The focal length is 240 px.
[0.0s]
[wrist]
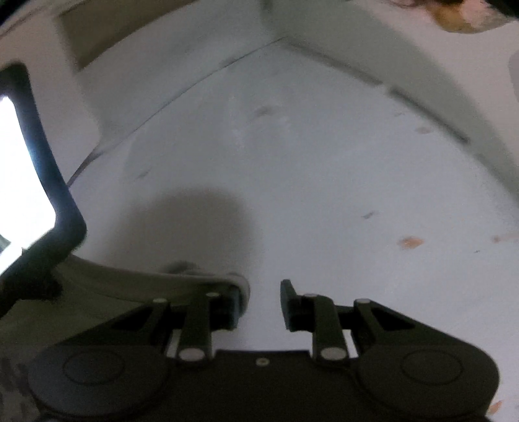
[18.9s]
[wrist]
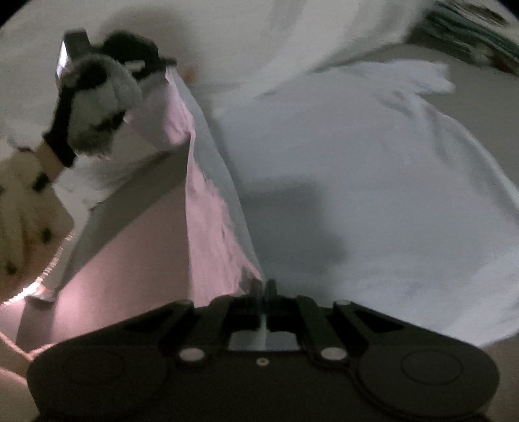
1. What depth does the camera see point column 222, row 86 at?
approximately 58.4 centimetres
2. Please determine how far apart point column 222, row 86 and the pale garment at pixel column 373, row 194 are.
approximately 55.6 centimetres
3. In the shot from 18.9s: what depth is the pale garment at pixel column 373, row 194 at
approximately 21.9 centimetres
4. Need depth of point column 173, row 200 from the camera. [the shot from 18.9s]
approximately 39.2 centimetres
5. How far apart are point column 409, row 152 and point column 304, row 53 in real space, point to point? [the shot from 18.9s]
approximately 48.9 centimetres
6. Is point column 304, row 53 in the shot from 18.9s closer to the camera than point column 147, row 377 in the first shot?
no
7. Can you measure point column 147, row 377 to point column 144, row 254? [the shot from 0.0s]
approximately 37.0 centimetres
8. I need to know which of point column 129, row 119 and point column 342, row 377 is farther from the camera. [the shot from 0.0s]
point column 129, row 119
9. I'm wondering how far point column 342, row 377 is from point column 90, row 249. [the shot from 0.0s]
approximately 46.3 centimetres
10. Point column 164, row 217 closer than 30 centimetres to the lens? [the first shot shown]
no
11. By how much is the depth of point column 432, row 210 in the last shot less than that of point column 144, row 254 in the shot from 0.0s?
18.8 centimetres
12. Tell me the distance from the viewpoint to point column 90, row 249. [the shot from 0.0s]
approximately 35.9 centimetres
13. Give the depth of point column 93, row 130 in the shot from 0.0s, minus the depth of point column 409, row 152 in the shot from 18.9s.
19.9 centimetres
